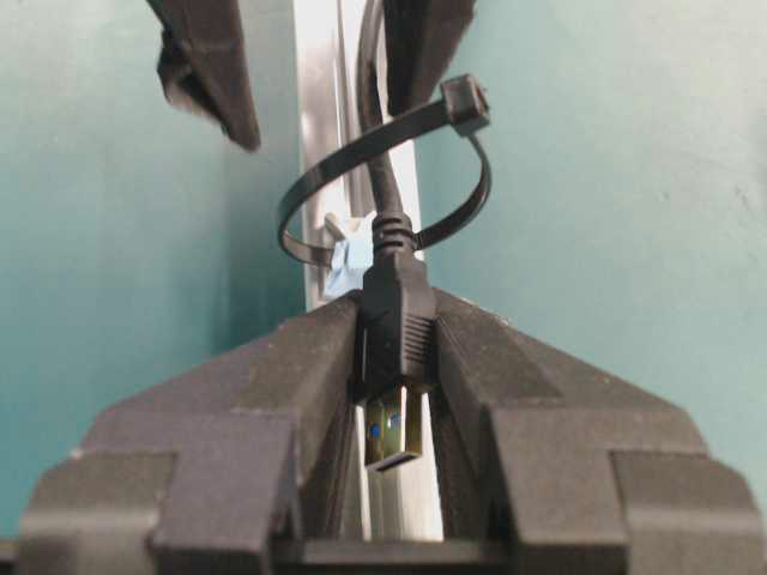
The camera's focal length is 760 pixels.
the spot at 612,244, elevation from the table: 0.0 centimetres
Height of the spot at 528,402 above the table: 13.6 centimetres
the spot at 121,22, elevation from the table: 0.0 centimetres
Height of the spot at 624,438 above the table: 14.2 centimetres
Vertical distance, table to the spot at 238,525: 14.6 centimetres
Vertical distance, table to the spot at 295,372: 12.4 centimetres
